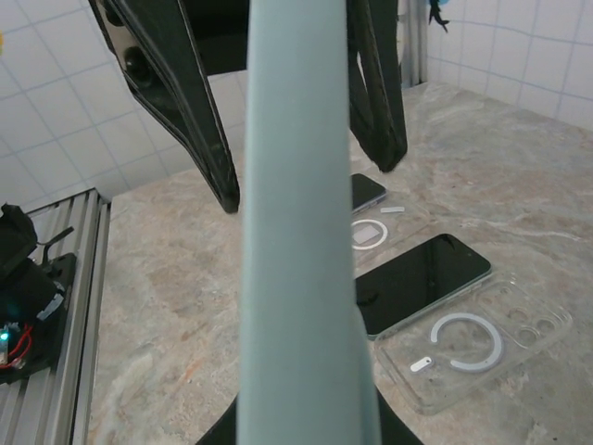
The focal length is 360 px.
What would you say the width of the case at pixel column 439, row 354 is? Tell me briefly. It measures about 7.7 cm.
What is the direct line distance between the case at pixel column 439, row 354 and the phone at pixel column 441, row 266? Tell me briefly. ~9.4 cm
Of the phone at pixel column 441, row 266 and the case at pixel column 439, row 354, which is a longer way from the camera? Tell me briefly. The phone sits farther back.
